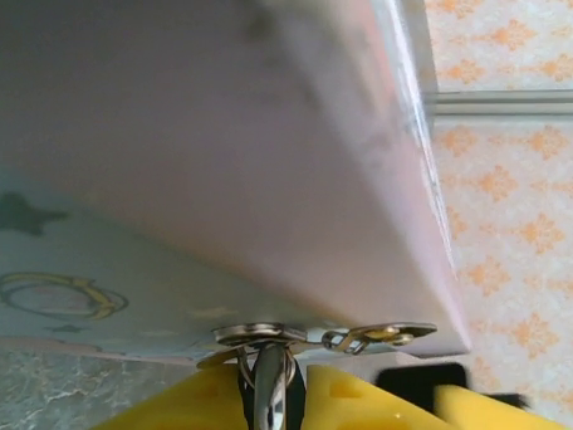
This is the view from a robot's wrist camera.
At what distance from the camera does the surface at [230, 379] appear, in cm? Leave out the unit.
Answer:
8
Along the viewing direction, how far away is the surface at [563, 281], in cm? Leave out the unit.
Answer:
66
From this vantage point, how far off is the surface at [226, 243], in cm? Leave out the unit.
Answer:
5
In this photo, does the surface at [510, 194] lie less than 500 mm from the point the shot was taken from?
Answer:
No.
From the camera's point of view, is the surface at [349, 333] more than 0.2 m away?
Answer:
No.
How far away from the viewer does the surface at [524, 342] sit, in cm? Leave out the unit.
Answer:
65
